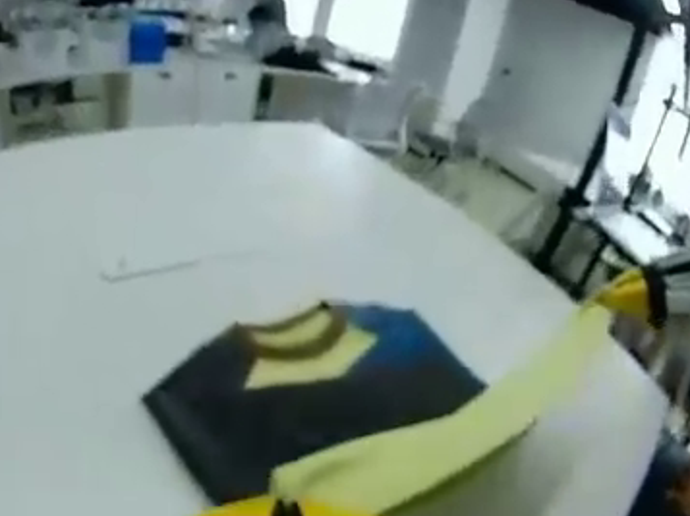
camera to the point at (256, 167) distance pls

I'd estimate 82.4 cm.

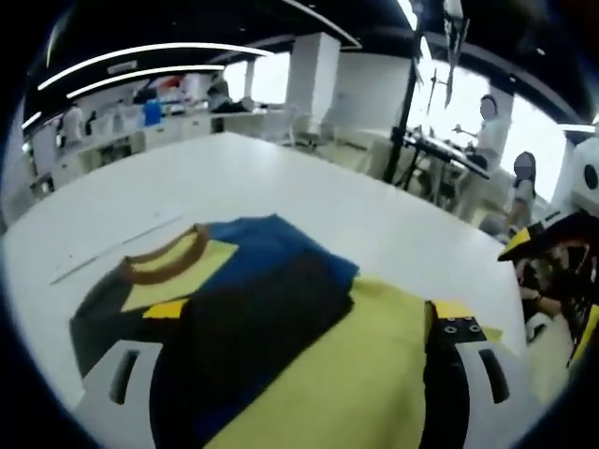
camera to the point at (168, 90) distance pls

I'd estimate 362.2 cm.

